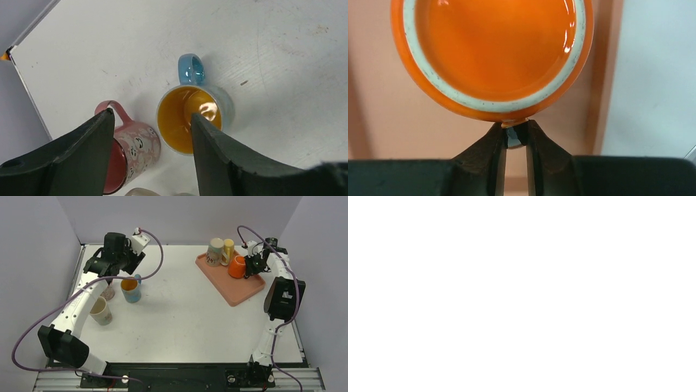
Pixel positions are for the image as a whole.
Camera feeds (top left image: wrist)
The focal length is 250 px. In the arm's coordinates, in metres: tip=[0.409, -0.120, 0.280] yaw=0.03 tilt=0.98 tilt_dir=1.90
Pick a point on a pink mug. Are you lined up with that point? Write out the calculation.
Pink mug: pixel (131, 149)
Where the gripper would land, going straight down: (224, 105)
Gap right in the image: about -0.110 m
Gap up in the image: about -0.061 m
Image right, in the arm's axes = (cos(yaw), sin(yaw)) = (cos(0.03), sin(0.03)) = (1.000, 0.030)
Image up, in the arm's axes = (-sin(yaw), cos(yaw)) = (-0.030, 1.000)
Move = gap right * image right + gap up * image up = -0.110 * (1.000, 0.030) + (-0.061) * (-0.030, 1.000) = (-0.108, -0.064) m
Goal = tip + move = (0.409, -0.120) + (-0.108, -0.064) = (0.301, -0.184) m
Length of the move = sqrt((-0.108)^2 + (-0.064)^2) = 0.126 m
Lined up (within 0.02 m)? 0.126 >= 0.02, so no
